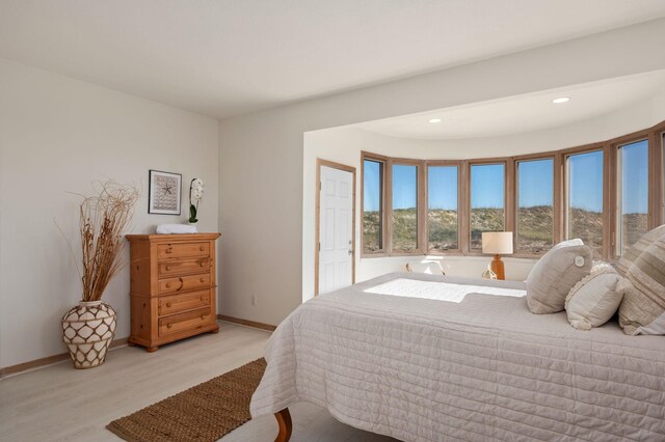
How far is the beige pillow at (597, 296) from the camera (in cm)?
156.0
